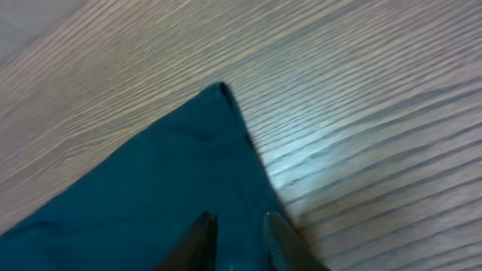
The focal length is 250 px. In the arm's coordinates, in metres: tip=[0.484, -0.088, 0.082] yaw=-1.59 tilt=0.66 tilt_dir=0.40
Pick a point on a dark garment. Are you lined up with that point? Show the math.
Dark garment: at (184, 170)
Spot straight below the gripper: (275, 201)
Gap right in the picture ≈ -0.076 m
Gap up in the picture ≈ 0.022 m
Picture right, in the arm's axes = (cos(yaw), sin(yaw)) = (cos(-1.59), sin(-1.59)) = (-0.019, -1.000)
Picture up, in the arm's axes = (-sin(yaw), cos(yaw)) = (1.000, -0.019)
Move = gap right × picture right + gap up × picture up = -0.076 × (-0.019, -1.000) + 0.022 × (1.000, -0.019) = (0.023, 0.076) m
Goal = tip + move = (0.484, -0.088) + (0.023, 0.076) = (0.507, -0.012) m
Length of the move = √(0.023² + 0.076²) = 0.079 m
Lined up (within 0.02 m)? 0.079 ≥ 0.02, so no
